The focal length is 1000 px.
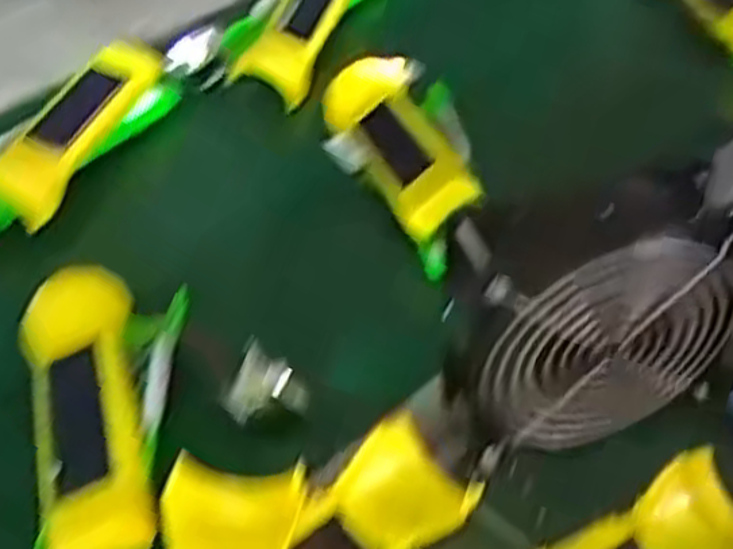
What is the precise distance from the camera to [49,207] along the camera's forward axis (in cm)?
57.9

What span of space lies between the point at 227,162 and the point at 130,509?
41.5 centimetres

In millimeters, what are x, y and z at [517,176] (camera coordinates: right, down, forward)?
(176, -115, 1156)

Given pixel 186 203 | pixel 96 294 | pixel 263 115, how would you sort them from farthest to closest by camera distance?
pixel 186 203, pixel 263 115, pixel 96 294

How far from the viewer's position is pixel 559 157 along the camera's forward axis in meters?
1.126

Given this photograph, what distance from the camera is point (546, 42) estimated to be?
3.150ft

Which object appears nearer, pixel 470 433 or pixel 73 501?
pixel 73 501

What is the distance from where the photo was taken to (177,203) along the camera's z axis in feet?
2.660

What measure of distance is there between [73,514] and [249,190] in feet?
1.392

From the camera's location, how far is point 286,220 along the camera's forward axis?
2.636ft

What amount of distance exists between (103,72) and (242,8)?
0.555 ft

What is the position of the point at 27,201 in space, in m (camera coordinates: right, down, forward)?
(-0.192, -0.041, 0.569)

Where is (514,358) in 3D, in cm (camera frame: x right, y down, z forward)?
(5.9, 3.3, 39.7)

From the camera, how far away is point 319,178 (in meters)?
0.766

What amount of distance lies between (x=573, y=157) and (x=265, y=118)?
1.590ft

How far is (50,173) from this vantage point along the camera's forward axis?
0.585 meters

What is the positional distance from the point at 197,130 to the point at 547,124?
0.456m

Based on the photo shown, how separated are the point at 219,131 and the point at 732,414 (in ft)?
1.480

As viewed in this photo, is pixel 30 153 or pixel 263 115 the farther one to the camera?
pixel 263 115

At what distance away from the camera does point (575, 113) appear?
1.049 metres

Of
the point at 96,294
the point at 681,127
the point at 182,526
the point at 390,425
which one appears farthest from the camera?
the point at 681,127

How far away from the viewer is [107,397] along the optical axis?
1.487 feet

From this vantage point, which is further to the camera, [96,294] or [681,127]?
[681,127]
